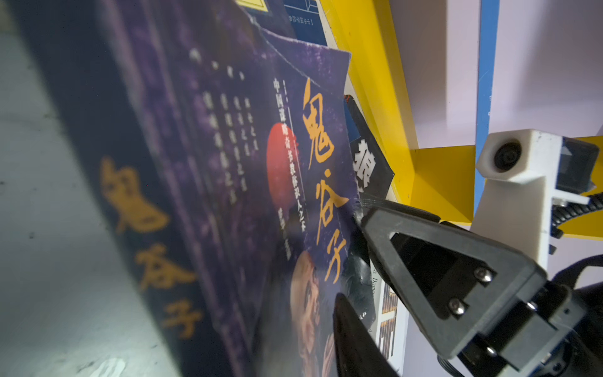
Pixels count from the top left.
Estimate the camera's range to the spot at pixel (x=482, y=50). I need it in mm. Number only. 202
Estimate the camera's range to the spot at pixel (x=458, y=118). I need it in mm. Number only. 577
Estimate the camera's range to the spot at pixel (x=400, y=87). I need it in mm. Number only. 441
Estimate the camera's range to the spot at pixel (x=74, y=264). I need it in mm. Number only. 88
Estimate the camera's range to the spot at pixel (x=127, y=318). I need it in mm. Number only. 102
